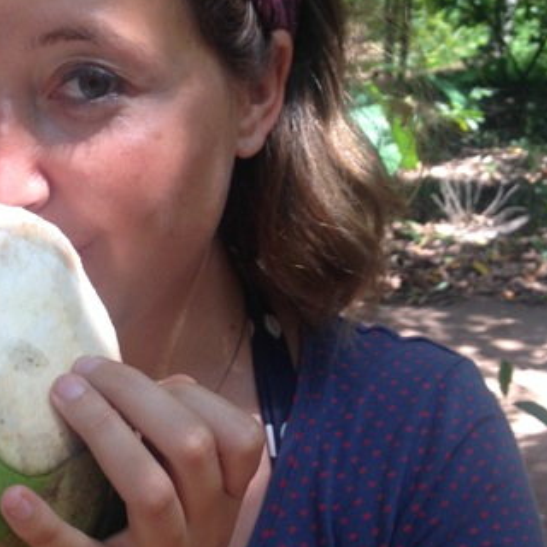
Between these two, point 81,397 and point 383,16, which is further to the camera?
point 383,16

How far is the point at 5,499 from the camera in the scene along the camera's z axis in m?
0.89

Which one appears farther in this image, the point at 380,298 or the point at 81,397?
the point at 380,298

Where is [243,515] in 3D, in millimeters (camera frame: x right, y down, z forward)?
(-33, 269, 1404)

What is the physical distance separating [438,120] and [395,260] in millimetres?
6213

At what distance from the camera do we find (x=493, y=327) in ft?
23.2

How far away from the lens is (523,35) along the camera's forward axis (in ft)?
53.6

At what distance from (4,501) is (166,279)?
46 centimetres

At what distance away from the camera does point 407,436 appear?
1397 mm

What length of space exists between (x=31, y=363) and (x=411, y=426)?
1.81ft

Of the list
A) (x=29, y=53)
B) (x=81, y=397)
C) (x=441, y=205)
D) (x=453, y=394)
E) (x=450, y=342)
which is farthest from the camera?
(x=441, y=205)

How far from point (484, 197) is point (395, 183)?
8.05 m

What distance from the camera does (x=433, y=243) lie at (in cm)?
868

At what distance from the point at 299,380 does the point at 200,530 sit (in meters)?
0.49

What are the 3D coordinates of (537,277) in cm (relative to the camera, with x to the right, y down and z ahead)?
(163, 3, 798)

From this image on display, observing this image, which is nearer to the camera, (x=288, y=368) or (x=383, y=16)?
(x=288, y=368)

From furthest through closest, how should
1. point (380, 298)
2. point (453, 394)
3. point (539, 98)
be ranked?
point (539, 98), point (380, 298), point (453, 394)

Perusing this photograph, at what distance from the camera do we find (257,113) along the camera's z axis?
1485mm

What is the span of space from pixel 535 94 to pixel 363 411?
41.9 ft

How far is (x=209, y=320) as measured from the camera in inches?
62.1

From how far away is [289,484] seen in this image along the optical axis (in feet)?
4.55

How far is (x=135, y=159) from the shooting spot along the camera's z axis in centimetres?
122

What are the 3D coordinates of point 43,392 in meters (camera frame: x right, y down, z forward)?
(-0.18, 0.09, 0.98)
